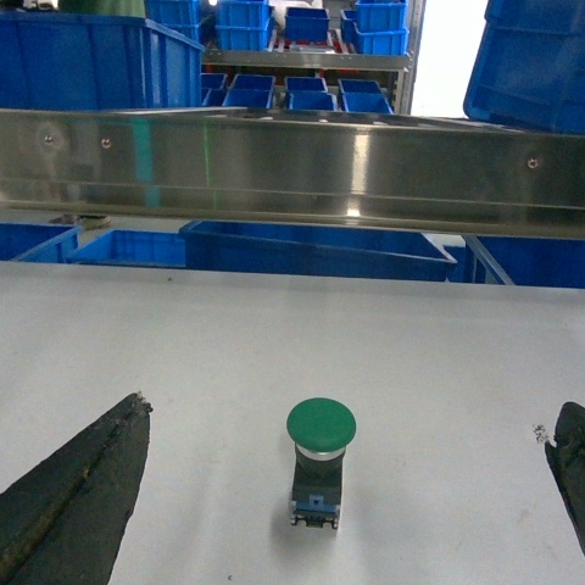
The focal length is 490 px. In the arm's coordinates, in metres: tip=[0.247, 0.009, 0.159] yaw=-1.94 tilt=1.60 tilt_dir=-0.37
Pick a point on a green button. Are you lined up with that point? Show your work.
Green button: pixel (318, 475)
Going straight down, the gripper lands: below the image
Error right in the image: about 0.004 m
Error up in the image: about 0.113 m
Image right, in the arm's axes = (cos(yaw), sin(yaw)) = (cos(-1.94), sin(-1.94)) = (-0.361, -0.933)
Image up, in the arm's axes = (-sin(yaw), cos(yaw)) = (0.933, -0.361)
Move = error right * image right + error up * image up = 0.004 * (-0.361, -0.933) + 0.113 * (0.933, -0.361) = (0.104, -0.045) m
New position = tip + move = (0.247, 0.009) + (0.104, -0.045) = (0.351, -0.036) m
Length of the move = sqrt(0.104^2 + (-0.045)^2) = 0.113 m
Lined up (within 0.02 m)? 0.113 >= 0.02, so no
